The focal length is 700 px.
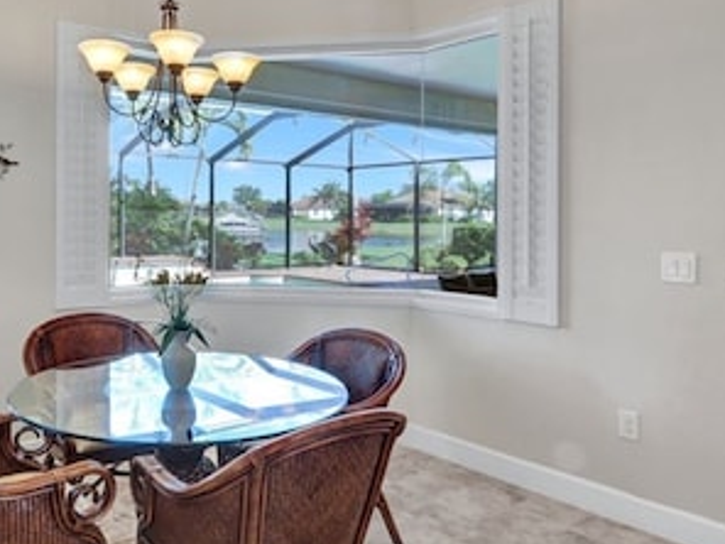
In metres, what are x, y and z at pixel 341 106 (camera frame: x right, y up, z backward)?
(-0.15, 1.05, -4.41)

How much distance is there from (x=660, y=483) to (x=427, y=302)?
1.41 m

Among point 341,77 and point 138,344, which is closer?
point 138,344

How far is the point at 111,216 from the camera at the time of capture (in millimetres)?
3785

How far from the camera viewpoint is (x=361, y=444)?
179 cm

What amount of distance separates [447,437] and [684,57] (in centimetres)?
221

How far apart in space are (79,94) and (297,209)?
1.54 meters

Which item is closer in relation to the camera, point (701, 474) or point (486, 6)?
point (701, 474)

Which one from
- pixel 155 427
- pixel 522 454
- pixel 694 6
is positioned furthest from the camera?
pixel 522 454

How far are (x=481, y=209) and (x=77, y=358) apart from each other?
2.29 meters

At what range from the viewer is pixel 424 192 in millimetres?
4314

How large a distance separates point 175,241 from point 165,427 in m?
2.30

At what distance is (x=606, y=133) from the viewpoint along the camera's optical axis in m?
3.38

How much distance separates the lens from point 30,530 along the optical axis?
1.77 m

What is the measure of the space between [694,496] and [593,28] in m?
2.05

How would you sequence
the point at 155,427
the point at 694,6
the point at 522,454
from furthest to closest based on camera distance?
the point at 522,454 → the point at 694,6 → the point at 155,427

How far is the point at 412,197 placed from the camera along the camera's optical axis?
4350mm

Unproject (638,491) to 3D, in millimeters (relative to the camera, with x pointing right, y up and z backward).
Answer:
(1146, -937, -3359)

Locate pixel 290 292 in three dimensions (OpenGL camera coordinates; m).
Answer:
(-0.45, -0.12, -4.19)

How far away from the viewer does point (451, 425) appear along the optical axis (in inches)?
160

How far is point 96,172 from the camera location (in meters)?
3.65

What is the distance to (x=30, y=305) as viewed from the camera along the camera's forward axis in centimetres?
345

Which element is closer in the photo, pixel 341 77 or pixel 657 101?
pixel 657 101
